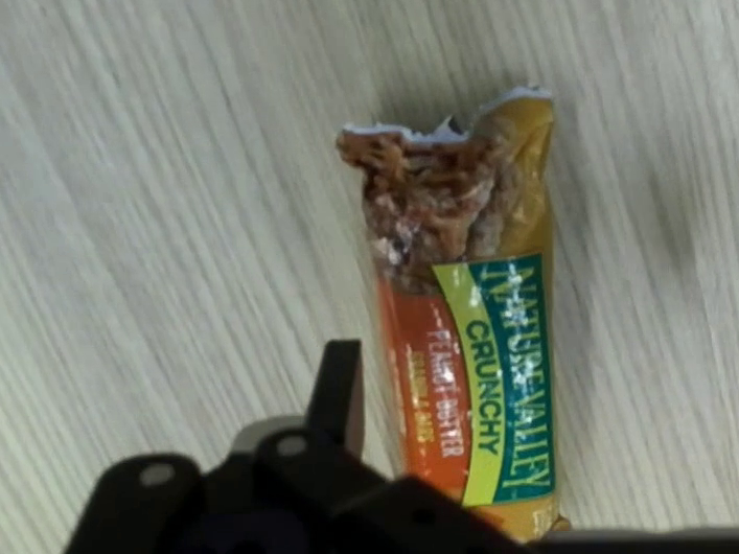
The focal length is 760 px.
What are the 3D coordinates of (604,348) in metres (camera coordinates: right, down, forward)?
(0.063, 0.019, 0.200)

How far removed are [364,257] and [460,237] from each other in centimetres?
3.8

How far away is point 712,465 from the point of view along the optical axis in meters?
0.209

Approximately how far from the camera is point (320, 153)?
0.190 m

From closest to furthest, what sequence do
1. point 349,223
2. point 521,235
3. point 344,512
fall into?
point 344,512, point 521,235, point 349,223

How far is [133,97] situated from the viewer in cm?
19.0

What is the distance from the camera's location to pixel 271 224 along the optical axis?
0.650 feet

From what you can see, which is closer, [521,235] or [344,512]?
[344,512]

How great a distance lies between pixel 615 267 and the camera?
19.1 centimetres

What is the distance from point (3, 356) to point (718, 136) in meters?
0.199

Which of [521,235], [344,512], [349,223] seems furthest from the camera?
[349,223]

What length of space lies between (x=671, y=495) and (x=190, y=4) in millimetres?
183

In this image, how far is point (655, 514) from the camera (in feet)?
0.714

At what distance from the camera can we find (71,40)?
0.187m

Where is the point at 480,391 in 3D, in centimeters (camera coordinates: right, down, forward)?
(2.6, 2.7, 17.9)

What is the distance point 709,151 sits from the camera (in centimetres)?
17.8

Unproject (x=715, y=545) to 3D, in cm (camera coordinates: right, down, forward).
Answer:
(4.1, 3.2, 8.8)

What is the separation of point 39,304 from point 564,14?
156 mm

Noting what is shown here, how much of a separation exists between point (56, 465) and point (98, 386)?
0.033 metres

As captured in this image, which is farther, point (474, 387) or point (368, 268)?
point (368, 268)

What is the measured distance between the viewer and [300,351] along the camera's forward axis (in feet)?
0.692

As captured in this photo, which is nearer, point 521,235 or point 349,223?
point 521,235
